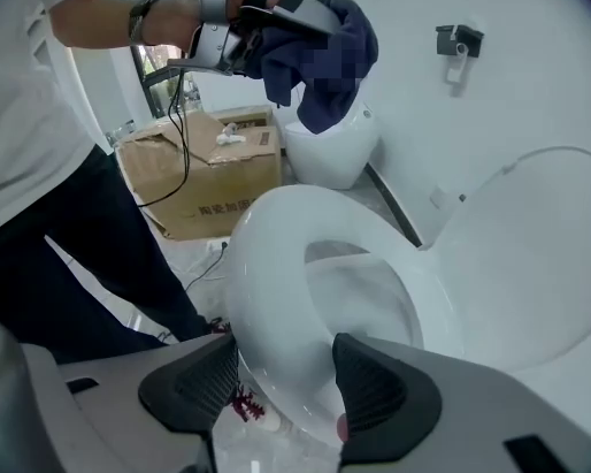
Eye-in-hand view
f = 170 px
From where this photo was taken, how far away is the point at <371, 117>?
It's 91.3 centimeters away.

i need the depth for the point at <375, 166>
About 136.8 centimeters.

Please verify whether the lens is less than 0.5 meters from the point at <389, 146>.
no

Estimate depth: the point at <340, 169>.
That's 116.7 centimeters.

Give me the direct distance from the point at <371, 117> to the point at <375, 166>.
roughly 51.7 centimeters

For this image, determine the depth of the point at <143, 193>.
About 70.3 centimeters.

